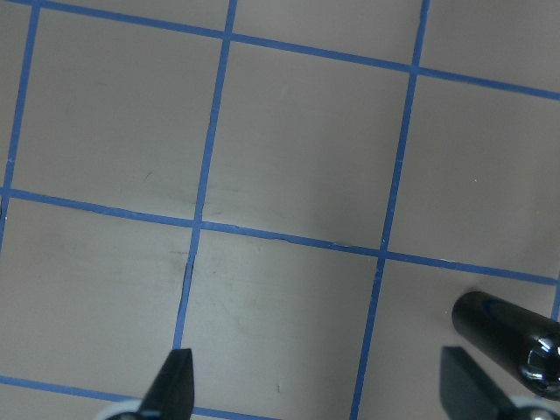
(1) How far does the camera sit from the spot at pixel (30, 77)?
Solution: 0.503 meters
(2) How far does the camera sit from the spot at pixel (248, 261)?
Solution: 0.520 meters
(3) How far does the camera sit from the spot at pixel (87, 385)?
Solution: 0.518 meters
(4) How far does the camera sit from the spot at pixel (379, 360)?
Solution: 0.529 meters
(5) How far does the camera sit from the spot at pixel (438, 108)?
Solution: 0.521 meters
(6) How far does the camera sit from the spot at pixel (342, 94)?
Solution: 0.516 meters
